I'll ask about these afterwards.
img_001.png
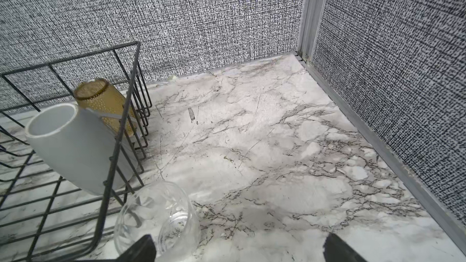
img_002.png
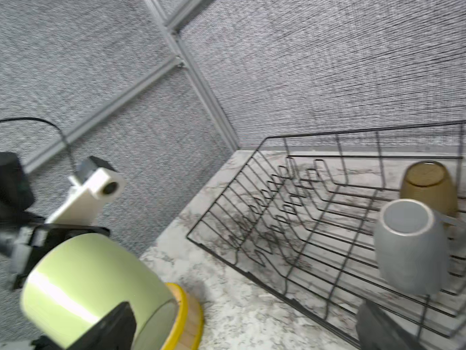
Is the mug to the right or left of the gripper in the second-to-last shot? Left
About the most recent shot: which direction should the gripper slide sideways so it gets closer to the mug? Right
